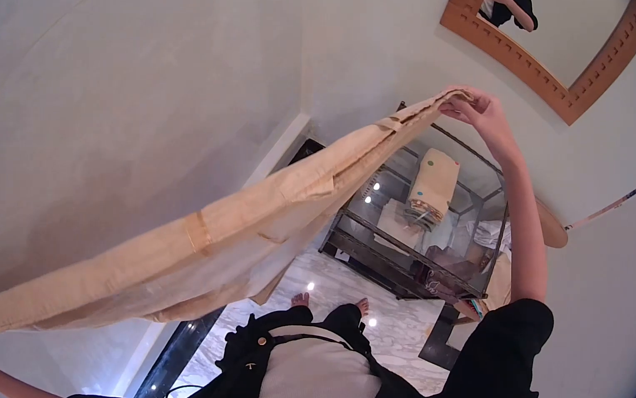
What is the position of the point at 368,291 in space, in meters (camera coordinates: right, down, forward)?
(0.307, 0.552, 1.443)

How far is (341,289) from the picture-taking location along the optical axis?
57.52 inches

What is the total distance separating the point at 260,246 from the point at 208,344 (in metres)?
1.185

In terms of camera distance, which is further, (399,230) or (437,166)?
(399,230)

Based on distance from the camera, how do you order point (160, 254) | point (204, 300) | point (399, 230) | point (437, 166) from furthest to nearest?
1. point (399, 230)
2. point (437, 166)
3. point (204, 300)
4. point (160, 254)

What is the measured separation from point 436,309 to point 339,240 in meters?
0.920

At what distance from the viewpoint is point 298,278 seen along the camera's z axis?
147.4 centimetres

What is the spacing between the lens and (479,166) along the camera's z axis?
106.9 centimetres

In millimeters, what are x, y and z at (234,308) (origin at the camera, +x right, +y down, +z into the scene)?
(-473, 642, 1340)

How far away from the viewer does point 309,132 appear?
1.539 m

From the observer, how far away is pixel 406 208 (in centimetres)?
95.0

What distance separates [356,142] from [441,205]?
2.267 feet

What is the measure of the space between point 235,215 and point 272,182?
0.214 feet

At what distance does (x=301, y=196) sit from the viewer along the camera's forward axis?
0.325 metres

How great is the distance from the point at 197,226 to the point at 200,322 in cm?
134.8

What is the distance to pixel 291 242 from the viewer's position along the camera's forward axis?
741 mm

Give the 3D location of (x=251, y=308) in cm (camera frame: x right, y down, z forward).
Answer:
(-37.3, 63.1, 135.0)

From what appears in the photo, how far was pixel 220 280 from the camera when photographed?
23.75 inches

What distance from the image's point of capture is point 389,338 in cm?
135.7

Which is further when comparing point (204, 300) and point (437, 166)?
point (437, 166)

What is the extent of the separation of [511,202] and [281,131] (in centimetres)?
127.1

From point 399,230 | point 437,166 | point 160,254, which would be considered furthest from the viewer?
point 399,230

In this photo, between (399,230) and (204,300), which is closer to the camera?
(204,300)
